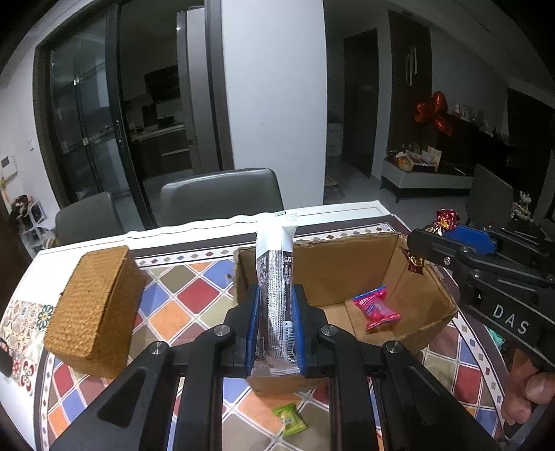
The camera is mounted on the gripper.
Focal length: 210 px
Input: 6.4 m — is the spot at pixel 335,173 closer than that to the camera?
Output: yes
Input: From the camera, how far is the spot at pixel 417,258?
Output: 0.123 m
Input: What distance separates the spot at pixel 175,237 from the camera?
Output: 0.532 m
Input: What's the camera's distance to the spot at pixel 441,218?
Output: 0.124 m
